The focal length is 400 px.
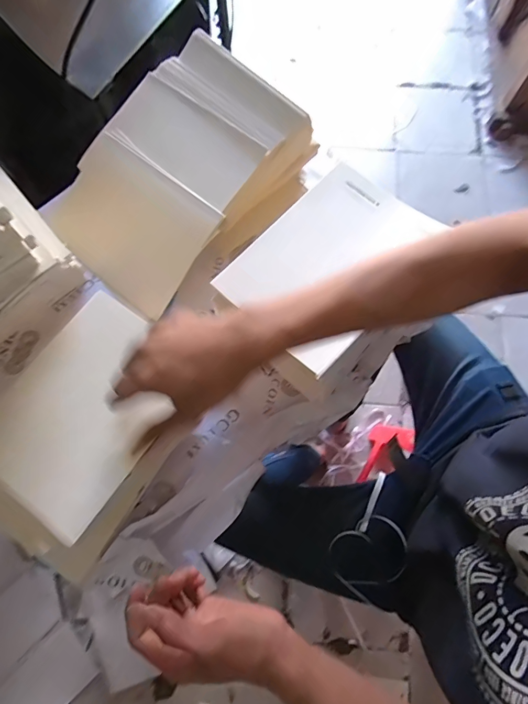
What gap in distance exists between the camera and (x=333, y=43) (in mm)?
1622

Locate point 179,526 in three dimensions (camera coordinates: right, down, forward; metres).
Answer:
(-0.101, 0.209, 0.479)

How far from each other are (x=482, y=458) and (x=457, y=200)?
1221 mm

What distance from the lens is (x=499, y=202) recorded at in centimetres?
143.1

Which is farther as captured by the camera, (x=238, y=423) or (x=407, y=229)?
(x=238, y=423)

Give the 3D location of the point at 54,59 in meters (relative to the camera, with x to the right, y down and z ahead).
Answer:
(-0.357, -0.497, 0.681)

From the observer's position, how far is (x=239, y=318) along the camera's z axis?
32.1cm

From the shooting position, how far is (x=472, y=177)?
1.437m

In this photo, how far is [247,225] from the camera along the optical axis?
575mm

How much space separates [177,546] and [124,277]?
1.166 feet

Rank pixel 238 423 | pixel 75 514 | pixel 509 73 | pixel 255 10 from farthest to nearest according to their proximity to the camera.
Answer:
1. pixel 255 10
2. pixel 509 73
3. pixel 238 423
4. pixel 75 514

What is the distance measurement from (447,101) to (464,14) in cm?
46.5

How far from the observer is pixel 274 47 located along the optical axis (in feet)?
5.145

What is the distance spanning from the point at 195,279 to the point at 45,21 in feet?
1.759

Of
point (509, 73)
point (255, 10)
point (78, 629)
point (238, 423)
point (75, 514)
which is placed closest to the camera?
point (75, 514)

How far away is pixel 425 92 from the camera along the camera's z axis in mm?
1504

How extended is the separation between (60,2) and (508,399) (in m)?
0.959

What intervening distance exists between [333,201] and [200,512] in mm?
405

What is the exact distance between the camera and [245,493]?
0.498m

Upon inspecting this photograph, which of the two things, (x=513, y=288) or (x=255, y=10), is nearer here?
(x=513, y=288)

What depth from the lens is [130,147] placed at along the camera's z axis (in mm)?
545

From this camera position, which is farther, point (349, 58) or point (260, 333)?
point (349, 58)

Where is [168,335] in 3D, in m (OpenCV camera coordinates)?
(-0.083, -0.014, 0.348)
